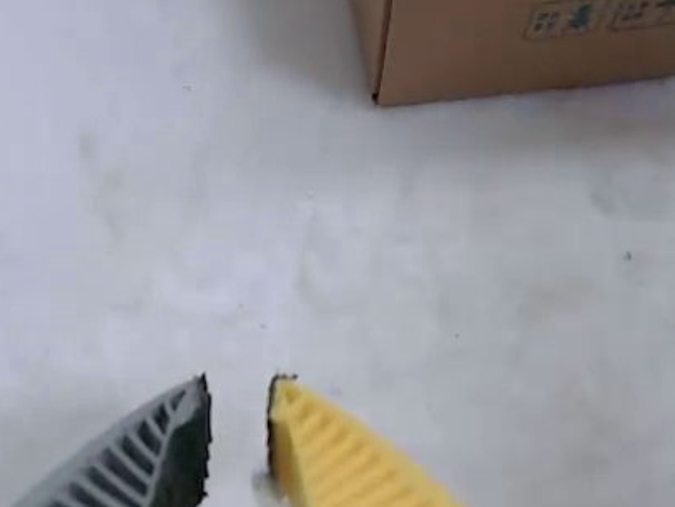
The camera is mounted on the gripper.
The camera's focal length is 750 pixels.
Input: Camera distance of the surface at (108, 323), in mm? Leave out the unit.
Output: 176
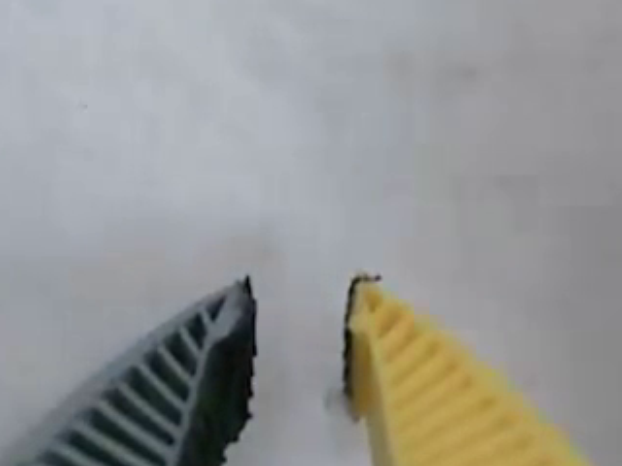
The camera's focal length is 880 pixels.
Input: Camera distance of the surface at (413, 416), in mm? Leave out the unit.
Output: 104
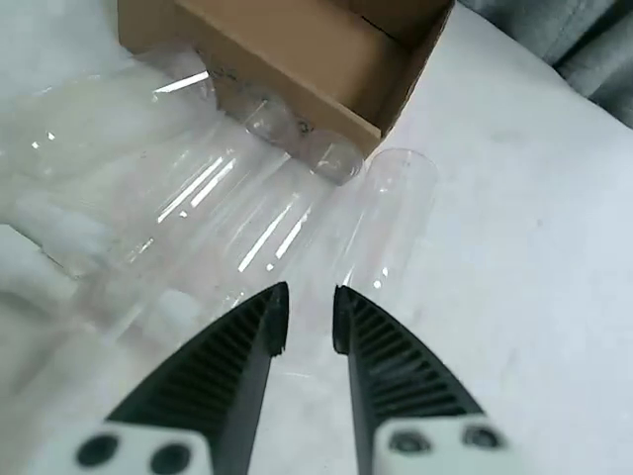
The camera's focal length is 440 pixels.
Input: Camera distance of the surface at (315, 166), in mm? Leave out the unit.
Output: 273
